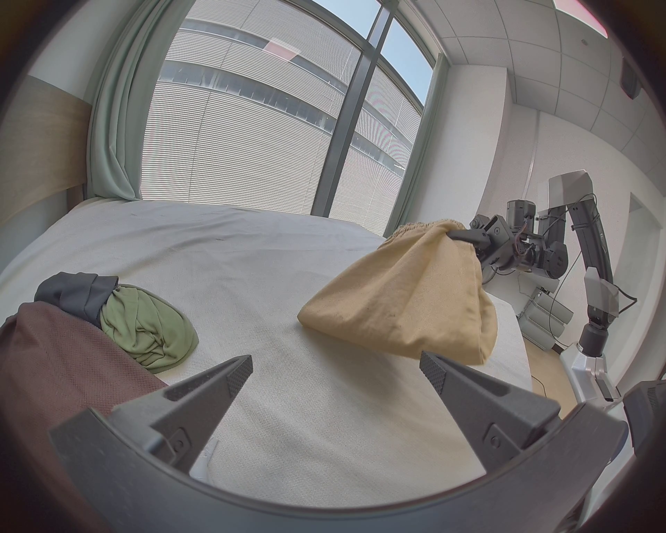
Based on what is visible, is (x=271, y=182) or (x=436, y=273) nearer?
(x=436, y=273)

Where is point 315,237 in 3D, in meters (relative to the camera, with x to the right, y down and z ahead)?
(-0.074, -0.128, 0.784)

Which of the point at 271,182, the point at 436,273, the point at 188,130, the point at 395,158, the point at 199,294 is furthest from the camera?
the point at 395,158

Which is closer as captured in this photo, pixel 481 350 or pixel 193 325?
pixel 481 350

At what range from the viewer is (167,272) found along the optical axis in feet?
0.882

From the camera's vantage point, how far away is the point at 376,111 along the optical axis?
129.3cm

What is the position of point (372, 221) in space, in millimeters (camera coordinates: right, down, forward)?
(436, -499, 1905)

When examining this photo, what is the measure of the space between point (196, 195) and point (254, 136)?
1.667 ft

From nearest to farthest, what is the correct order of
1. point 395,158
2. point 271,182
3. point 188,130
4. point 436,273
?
point 436,273
point 188,130
point 271,182
point 395,158

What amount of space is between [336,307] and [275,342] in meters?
0.100

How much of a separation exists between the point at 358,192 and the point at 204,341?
1682 mm

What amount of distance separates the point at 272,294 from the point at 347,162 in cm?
144.0

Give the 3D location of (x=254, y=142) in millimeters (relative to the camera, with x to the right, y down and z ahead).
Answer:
(-500, -791, 950)

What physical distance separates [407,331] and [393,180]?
202.7 centimetres

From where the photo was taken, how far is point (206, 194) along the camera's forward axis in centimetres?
90.9

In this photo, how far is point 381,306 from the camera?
18.7 cm

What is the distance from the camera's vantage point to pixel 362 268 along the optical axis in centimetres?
25.1

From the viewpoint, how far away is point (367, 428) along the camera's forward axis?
0.157 m

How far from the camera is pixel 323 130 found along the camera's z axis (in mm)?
1216

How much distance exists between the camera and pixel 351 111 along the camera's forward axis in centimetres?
114.7

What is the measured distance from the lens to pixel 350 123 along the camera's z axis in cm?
118.4

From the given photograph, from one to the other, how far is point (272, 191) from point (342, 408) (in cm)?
133.0

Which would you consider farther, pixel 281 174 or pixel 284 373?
pixel 281 174
